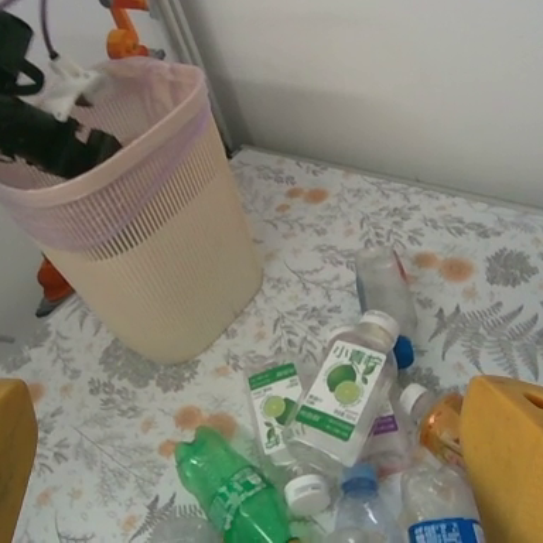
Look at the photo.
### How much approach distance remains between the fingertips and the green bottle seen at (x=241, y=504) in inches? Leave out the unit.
9.5

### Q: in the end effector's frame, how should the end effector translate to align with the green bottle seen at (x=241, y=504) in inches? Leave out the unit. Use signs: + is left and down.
(+0.1, +14.5)

